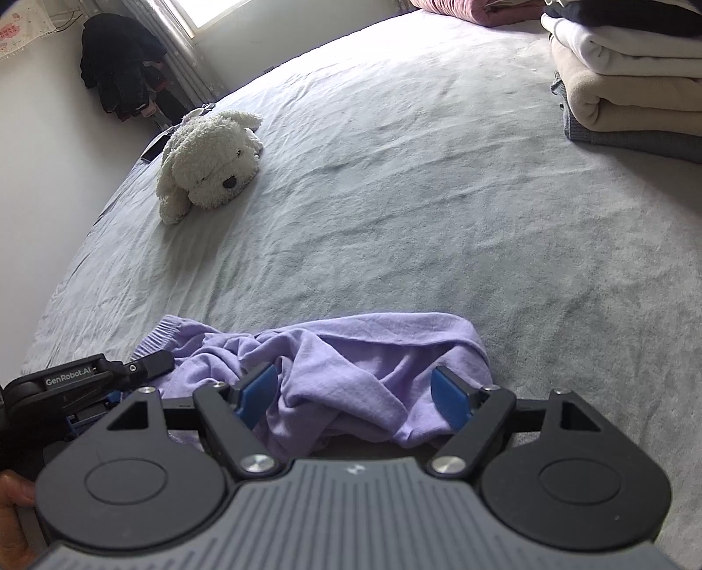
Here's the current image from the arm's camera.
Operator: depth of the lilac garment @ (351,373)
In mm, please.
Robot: 143
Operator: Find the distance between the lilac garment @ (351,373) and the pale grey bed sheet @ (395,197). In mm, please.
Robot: 183
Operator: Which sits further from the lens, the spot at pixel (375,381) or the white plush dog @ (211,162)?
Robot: white plush dog @ (211,162)
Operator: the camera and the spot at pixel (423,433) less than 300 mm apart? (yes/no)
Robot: yes
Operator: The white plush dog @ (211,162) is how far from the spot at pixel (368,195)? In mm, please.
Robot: 243
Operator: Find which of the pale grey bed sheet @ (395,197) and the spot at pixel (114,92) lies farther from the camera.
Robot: spot at pixel (114,92)
